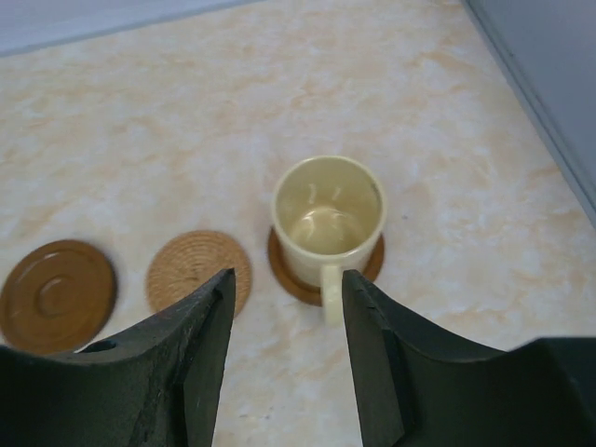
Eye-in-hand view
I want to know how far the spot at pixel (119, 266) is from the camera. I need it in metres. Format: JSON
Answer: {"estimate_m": 0.352}
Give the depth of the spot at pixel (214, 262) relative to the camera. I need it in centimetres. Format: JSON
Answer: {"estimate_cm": 34.3}
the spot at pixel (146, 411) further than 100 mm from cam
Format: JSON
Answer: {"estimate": false}
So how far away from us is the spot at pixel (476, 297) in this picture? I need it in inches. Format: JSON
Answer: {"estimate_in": 12.8}
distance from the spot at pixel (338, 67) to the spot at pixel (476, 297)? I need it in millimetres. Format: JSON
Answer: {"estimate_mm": 297}
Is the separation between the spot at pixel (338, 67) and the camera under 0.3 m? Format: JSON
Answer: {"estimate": false}
